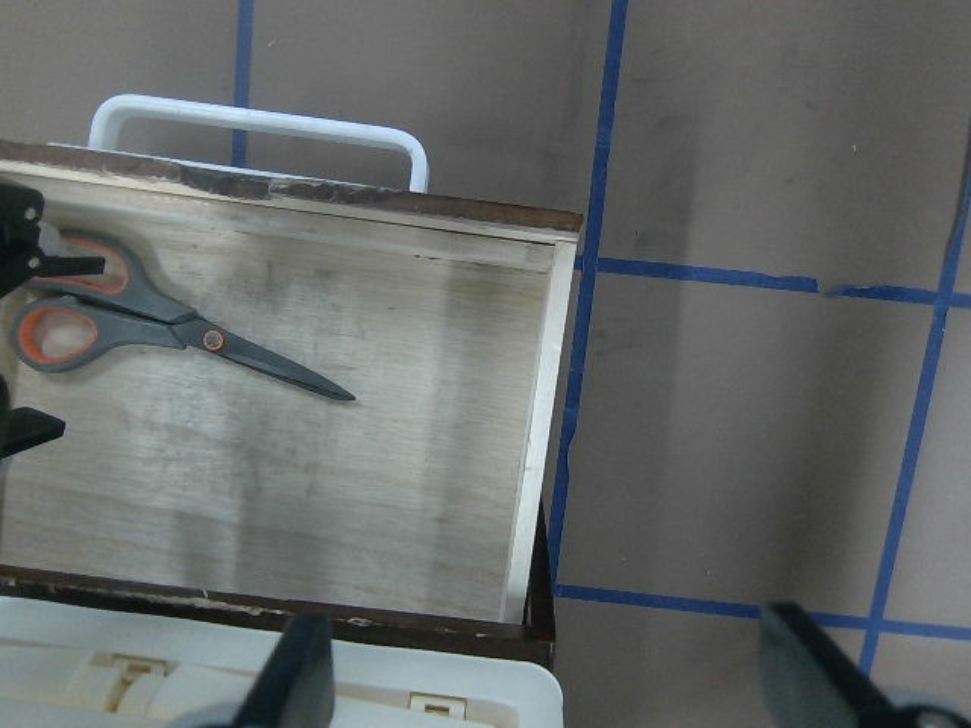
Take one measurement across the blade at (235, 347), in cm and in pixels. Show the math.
Real span ≈ 9.5 cm
Endpoints: (176, 325), (340, 387)
Span in the image = √((340 − 176)² + (387 − 325)²) = 175 px
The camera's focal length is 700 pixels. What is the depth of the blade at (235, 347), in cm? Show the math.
Distance from the camera = focal length × real span / span in the image = 700 × 9.5 / 175 = 38.0 cm
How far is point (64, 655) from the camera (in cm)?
27.6
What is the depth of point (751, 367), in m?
0.486
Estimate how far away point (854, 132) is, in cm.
45.8
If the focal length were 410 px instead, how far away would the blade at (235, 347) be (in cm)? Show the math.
Distance from the camera = focal length × real span / span in the image = 410 × 9.5 / 175 = 22.3 cm
